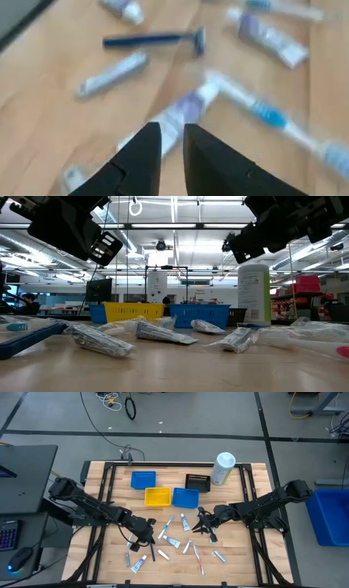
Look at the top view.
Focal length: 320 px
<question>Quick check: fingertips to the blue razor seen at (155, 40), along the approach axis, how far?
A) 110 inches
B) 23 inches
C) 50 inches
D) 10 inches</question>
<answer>D</answer>
